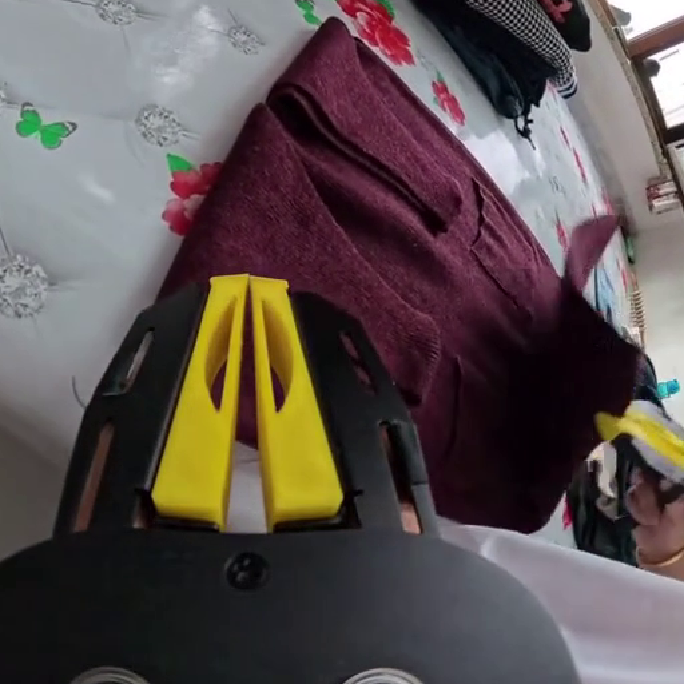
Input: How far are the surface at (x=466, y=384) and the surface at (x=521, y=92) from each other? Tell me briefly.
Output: approx 30.9 inches
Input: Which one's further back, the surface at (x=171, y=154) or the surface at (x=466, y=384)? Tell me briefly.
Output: the surface at (x=466, y=384)
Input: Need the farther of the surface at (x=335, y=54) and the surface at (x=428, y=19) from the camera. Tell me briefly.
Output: The surface at (x=428, y=19).
